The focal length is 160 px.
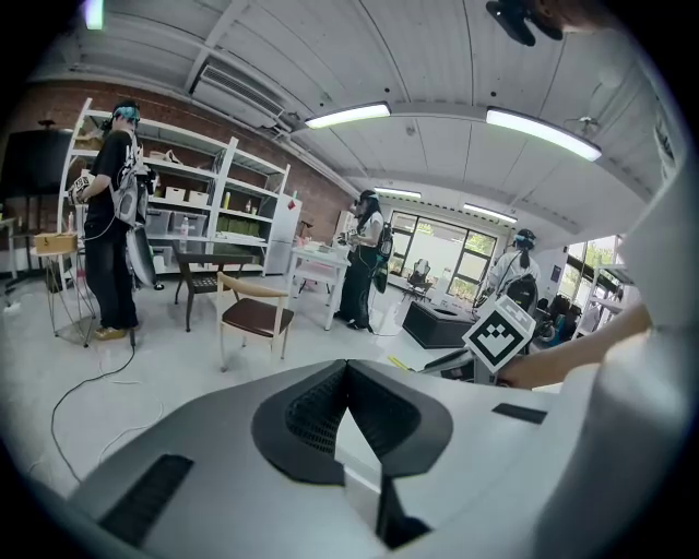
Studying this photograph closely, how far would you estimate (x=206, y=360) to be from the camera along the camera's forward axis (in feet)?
2.834

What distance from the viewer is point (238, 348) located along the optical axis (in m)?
1.094

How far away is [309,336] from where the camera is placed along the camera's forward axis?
1.581 meters

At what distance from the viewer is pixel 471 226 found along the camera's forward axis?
398.3cm

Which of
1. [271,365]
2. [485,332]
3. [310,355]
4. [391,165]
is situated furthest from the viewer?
[391,165]

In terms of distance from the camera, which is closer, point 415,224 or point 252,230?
point 252,230

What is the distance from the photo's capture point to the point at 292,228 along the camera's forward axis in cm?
293.9

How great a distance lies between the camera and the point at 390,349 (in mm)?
383

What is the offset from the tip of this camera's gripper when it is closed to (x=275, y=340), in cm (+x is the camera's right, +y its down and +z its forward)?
(-38.2, 25.6, 68.1)

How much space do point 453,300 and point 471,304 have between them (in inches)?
22.06

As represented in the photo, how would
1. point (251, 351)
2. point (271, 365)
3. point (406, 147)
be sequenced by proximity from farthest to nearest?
1. point (406, 147)
2. point (251, 351)
3. point (271, 365)

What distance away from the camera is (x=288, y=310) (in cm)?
110.4

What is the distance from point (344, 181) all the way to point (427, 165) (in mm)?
2127

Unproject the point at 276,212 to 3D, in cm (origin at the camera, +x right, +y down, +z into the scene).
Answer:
(-118.3, -114.8, 251.4)

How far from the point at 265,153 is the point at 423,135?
2.719 metres

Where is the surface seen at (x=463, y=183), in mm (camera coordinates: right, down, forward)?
(2290, -1919, 2580)

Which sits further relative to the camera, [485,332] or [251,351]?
[251,351]

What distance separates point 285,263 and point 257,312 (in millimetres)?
2308

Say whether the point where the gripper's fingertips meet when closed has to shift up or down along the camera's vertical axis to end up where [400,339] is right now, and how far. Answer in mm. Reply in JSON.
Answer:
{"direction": "down", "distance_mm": 114}

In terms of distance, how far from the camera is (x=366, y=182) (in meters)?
4.231

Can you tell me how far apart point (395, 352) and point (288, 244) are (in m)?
3.043

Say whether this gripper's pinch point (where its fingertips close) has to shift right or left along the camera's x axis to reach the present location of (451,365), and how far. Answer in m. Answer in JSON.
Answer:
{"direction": "right", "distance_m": 0.154}

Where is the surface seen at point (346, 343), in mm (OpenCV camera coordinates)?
(-9, 655, 1654)

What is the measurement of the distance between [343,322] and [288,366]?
101.7 cm

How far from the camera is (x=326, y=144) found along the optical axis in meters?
2.820

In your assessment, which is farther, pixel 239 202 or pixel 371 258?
pixel 239 202

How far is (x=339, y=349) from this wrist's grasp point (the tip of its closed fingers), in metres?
1.542
